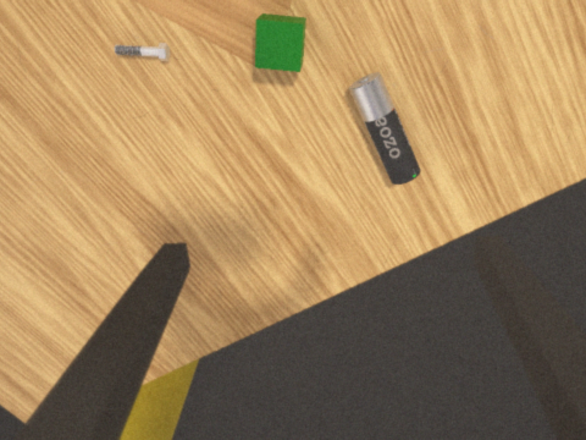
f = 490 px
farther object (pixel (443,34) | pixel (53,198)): Pixel (53,198).
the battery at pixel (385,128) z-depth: 29.6 centimetres.
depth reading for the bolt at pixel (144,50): 29.9 centimetres.
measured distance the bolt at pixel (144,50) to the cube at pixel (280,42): 8.7 centimetres.
